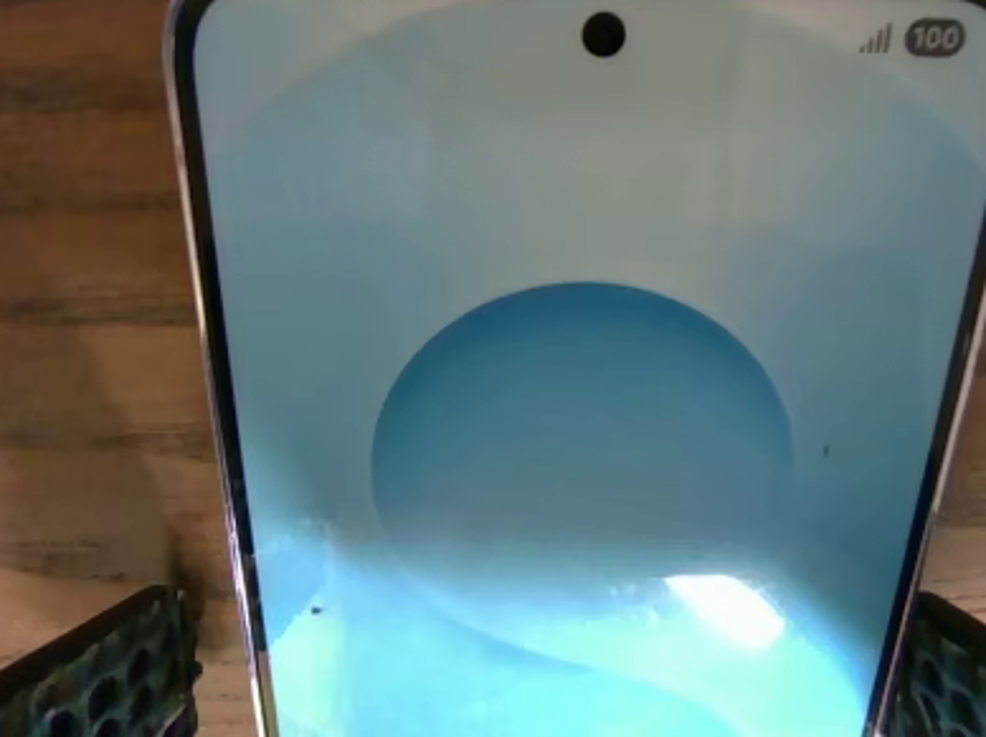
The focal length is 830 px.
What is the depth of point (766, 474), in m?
0.081
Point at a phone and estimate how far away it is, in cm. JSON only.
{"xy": [601, 186], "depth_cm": 7.0}
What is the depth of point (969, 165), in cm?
7.1
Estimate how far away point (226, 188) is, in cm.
7.0
